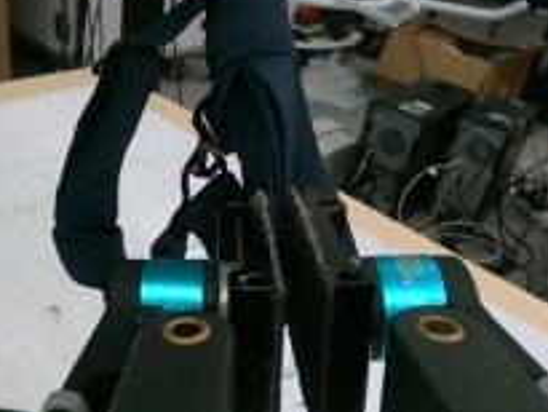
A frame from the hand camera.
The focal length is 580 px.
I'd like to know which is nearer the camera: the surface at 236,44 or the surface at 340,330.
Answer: The surface at 340,330.
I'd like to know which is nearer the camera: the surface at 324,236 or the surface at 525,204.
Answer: The surface at 324,236.
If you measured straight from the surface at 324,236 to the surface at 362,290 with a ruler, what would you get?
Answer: Approx. 1.3 cm.
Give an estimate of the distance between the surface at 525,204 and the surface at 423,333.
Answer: Approx. 215.8 cm.
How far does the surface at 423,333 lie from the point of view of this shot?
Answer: Approx. 7.2 cm.
